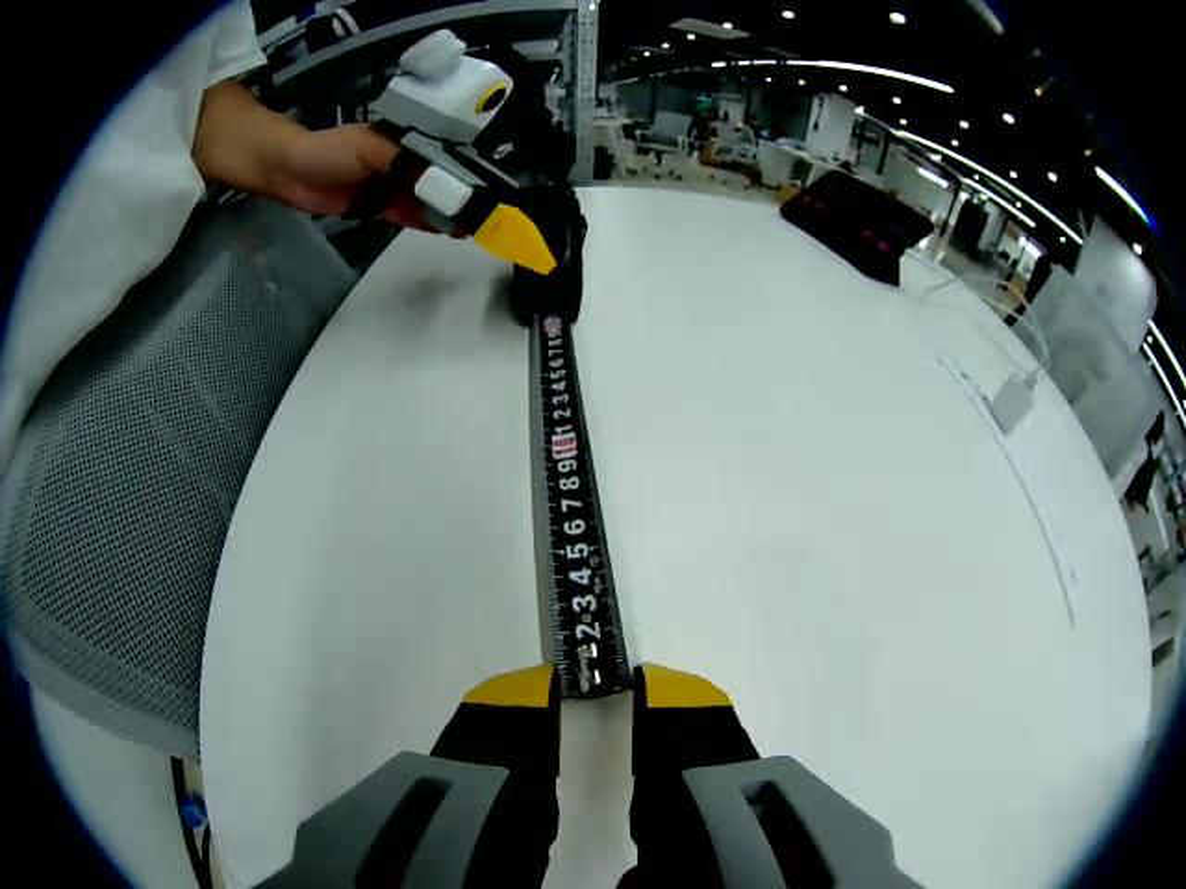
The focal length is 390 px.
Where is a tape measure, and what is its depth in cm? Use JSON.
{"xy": [569, 532], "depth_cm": 14.8}
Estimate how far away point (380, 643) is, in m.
0.12
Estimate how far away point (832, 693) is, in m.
0.12
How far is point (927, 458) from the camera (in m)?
0.19
